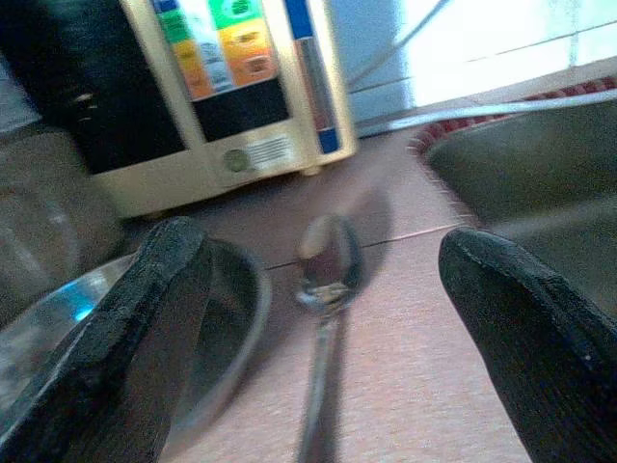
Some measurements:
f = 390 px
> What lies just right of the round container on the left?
A spoon lies just to the right of the metal bowl.
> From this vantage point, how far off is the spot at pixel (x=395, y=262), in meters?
0.231m
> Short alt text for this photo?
Spoon and metal bowl on a countertop
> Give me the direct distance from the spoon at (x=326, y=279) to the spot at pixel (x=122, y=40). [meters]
0.218m
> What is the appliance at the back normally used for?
Heating or cooking food
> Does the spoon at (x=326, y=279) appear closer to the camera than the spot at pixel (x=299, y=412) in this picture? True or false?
false
